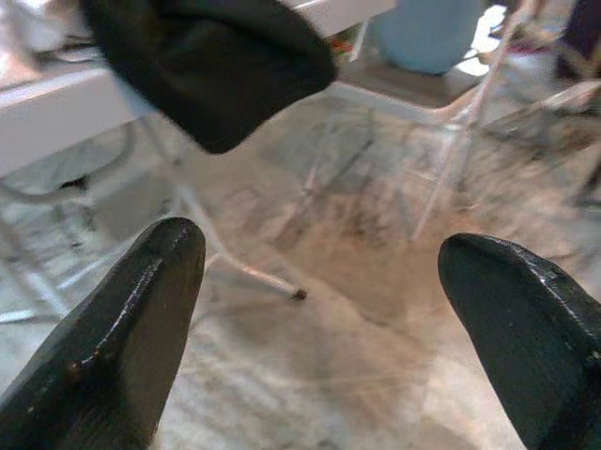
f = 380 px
Input: In terms of distance from the camera, by what margin does the surface at (327,279) exceed the surface at (223,128) (inches)? Number only.
Output: 27.1
Input: Say how far the surface at (423,345) is from the surface at (269,431). Give it in inches. Number only.
Output: 15.7
Input: How far away from the viewer does the surface at (146,92) sit (inches)? Number only.
Output: 11.4
Input: Quick one: how much further out is the surface at (344,311) than the surface at (269,431) (inches)? Number only.
Output: 7.1
Input: What's the range from the camera to the surface at (316,401) (inches)? Number only.
Output: 32.3
Input: How far does the surface at (423,345) lie from the point of view of this shot (inches)? Number only.
Output: 35.7
Input: How far is the surface at (316,401) away from the surface at (344,311) (inches)? Number only.
Output: 9.0
